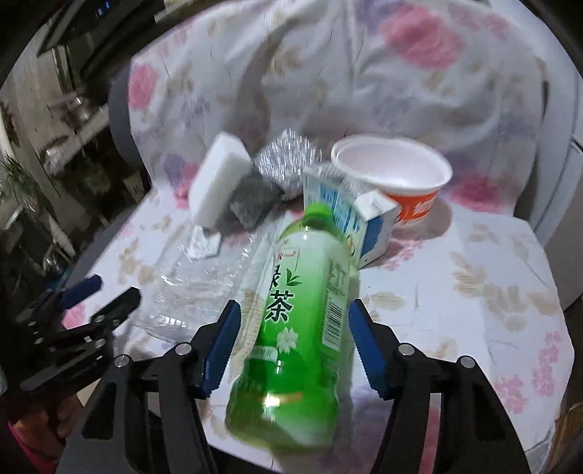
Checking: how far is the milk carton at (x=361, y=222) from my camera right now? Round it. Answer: 18 cm
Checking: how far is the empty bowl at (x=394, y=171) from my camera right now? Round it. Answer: 29 cm
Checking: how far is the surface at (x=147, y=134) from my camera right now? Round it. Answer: 34 cm
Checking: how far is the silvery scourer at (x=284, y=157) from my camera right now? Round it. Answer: 28 cm
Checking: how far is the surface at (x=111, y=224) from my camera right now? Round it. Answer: 42 cm
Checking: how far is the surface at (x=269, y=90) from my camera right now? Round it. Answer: 26 cm
